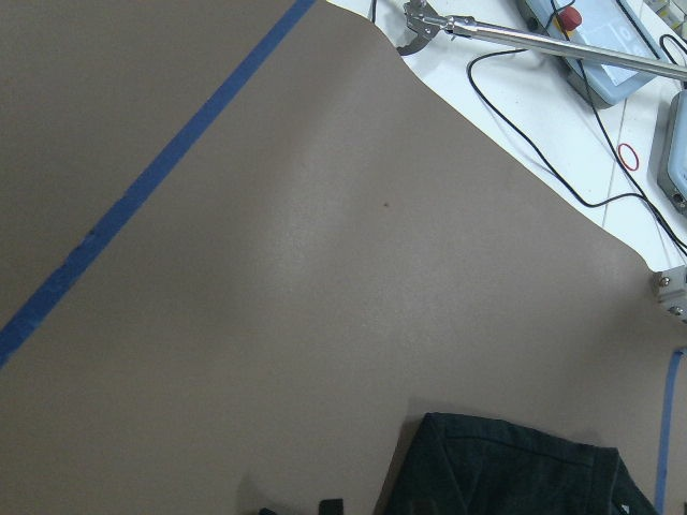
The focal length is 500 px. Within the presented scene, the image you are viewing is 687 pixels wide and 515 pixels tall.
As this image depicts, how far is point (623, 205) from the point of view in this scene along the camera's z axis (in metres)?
0.632

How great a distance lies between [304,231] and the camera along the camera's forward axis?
29.1 centimetres

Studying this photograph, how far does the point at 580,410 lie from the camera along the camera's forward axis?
0.343 metres

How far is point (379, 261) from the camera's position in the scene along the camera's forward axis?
0.308 meters

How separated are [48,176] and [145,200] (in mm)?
44

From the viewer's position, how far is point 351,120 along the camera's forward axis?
33.5 centimetres

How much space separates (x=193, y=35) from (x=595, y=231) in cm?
33.9

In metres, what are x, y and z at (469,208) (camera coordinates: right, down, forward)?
(0.090, -0.037, 0.359)

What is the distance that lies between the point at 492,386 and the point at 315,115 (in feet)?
0.680

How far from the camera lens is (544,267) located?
1.228 ft

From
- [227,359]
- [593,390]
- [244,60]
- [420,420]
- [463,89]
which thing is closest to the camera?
[227,359]

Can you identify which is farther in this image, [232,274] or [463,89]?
[463,89]

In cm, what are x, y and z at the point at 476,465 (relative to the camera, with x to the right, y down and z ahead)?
(7.7, 11.9, 29.0)

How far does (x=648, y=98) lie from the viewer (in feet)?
2.489

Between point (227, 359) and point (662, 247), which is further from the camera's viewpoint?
point (662, 247)

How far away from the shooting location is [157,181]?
0.855 feet

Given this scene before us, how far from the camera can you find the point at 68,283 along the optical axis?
22.6 cm

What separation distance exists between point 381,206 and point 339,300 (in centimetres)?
7.3

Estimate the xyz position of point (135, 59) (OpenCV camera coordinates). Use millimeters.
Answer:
(-116, -112, 278)

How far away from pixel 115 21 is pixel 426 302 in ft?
0.801

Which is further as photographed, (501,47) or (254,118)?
(501,47)

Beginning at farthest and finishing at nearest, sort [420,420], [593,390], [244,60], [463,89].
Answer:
[463,89], [593,390], [244,60], [420,420]

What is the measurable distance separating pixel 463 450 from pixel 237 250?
0.565 feet
